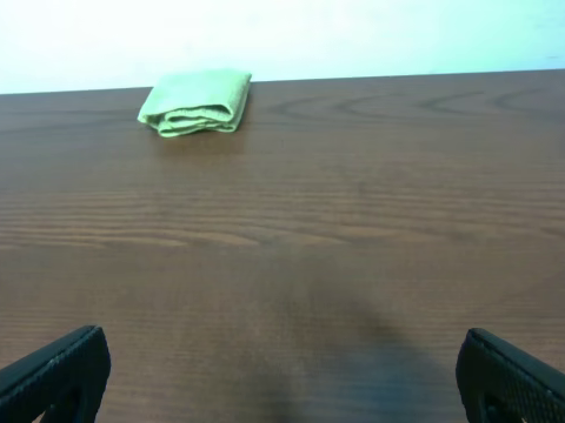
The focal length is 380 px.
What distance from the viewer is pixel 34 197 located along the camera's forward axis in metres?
0.398

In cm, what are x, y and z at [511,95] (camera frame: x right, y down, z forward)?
(30.8, -15.6, 51.2)

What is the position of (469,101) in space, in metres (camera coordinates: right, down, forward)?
(0.247, -0.145, 0.505)

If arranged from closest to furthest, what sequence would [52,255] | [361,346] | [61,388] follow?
1. [61,388]
2. [361,346]
3. [52,255]

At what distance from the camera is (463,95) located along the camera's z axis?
52.1cm

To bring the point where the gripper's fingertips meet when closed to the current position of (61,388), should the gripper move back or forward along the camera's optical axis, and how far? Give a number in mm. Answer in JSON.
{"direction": "back", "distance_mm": 19}

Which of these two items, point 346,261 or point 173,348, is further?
point 346,261

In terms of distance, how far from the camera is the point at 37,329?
0.276 meters

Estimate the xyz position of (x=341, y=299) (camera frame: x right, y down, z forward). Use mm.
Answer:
(44, 64, 281)

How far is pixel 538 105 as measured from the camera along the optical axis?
48.8 centimetres

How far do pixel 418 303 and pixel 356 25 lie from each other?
1.460ft

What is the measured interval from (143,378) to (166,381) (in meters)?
0.016

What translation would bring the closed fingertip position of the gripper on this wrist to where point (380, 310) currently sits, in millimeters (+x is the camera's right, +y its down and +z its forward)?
(72, 37, 177)

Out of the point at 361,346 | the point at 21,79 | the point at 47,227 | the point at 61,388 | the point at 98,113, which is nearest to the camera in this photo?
the point at 61,388

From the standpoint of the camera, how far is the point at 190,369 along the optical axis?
24.7cm

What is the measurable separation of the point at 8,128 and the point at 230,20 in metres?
0.350

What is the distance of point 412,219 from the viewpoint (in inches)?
13.41

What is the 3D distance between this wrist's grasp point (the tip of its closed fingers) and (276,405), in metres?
0.155

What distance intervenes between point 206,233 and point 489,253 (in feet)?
0.776

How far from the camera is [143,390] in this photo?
0.779ft

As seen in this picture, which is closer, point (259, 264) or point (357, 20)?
point (259, 264)

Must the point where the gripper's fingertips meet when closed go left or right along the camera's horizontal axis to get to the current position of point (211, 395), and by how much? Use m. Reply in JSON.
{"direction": "left", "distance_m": 0.042}

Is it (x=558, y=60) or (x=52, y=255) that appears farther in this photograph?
(x=558, y=60)

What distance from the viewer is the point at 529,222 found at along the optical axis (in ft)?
1.081

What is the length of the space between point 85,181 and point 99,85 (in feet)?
0.946

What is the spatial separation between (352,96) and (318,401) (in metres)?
0.418

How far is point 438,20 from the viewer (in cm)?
55.3
